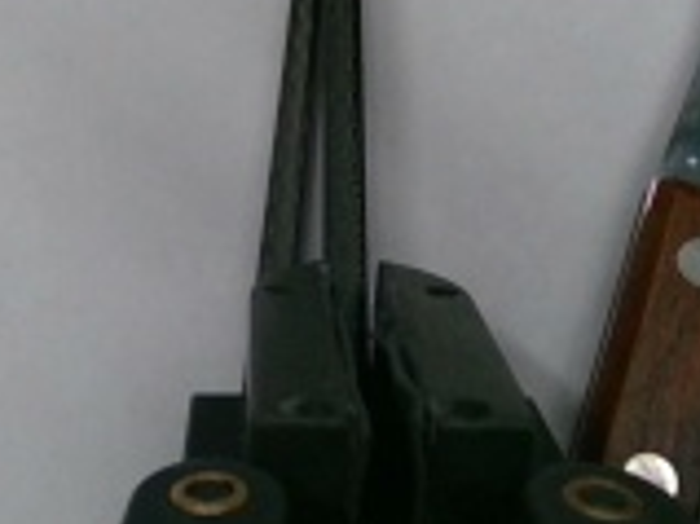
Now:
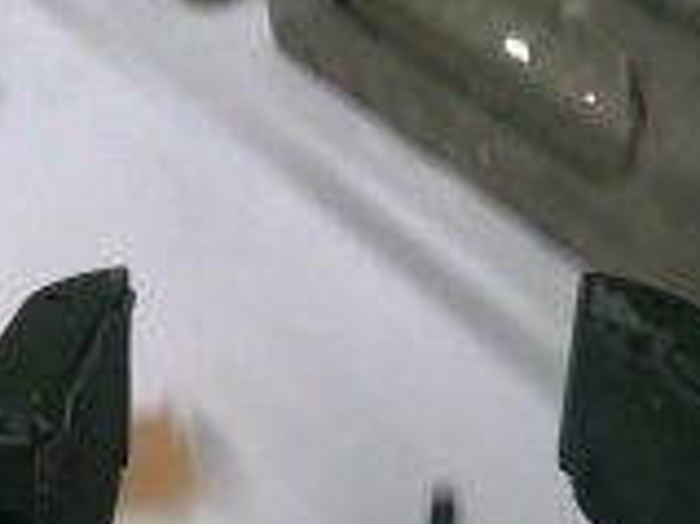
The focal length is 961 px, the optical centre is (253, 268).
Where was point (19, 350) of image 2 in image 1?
on the gripper
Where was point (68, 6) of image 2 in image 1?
out of view
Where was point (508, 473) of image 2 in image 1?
out of view
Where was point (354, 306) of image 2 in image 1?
out of view
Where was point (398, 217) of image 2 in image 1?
out of view
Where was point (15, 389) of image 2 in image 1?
on the gripper
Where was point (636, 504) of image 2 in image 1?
on the gripper
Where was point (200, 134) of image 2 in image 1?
out of view
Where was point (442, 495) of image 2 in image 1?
out of view
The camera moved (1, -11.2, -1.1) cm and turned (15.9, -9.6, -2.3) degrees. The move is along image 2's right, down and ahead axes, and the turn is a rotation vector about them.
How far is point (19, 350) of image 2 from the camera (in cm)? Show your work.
Match in image 1: it moves with the camera, so can't triangulate
Estimated depth ≈ 8.1 cm
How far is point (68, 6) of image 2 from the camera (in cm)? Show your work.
Match in image 1: out of view, so can't triangulate
Estimated depth ≈ 29.6 cm
